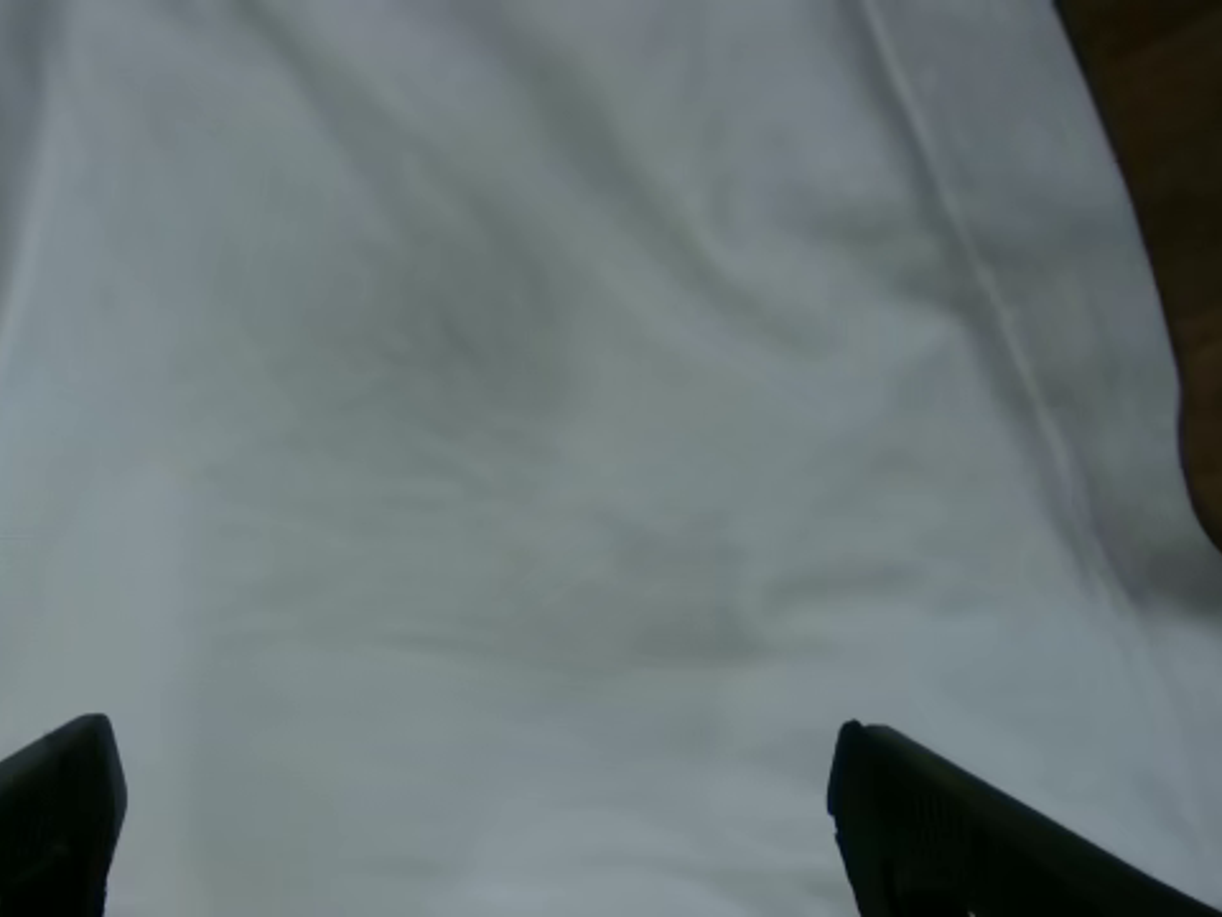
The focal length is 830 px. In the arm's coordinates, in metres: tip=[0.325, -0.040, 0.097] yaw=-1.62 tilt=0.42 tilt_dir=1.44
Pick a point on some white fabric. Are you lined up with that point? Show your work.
White fabric: pixel (464, 398)
Where the gripper would land: (691, 440)
Gap right in the image ≈ -0.057 m
Gap up in the image ≈ 0.001 m
Image right, in the arm's axes = (cos(yaw), sin(yaw)) = (cos(-1.62), sin(-1.62)) = (-0.049, -0.999)
Image up, in the arm's axes = (-sin(yaw), cos(yaw)) = (0.999, -0.049)
Move = gap right * image right + gap up * image up = -0.057 * (-0.049, -0.999) + 0.001 * (0.999, -0.049) = (0.004, 0.057) m
Goal = tip + move = (0.325, -0.040) + (0.004, 0.057) = (0.329, 0.017) m
Distance to move = sqrt(0.004^2 + 0.057^2) = 0.057 m
Lined up (within 0.02 m)? 0.057 >= 0.02, so no
